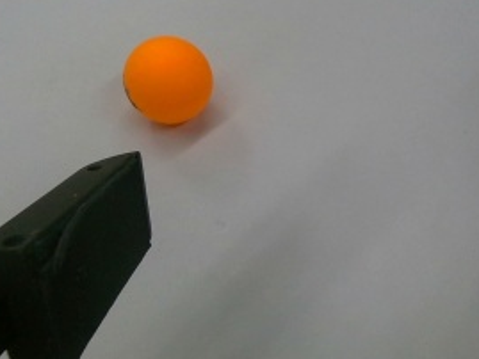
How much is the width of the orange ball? Side to side, the width of the orange ball is about 1.6 in.
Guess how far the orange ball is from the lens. The picture puts the orange ball at a depth of 6.7 in.
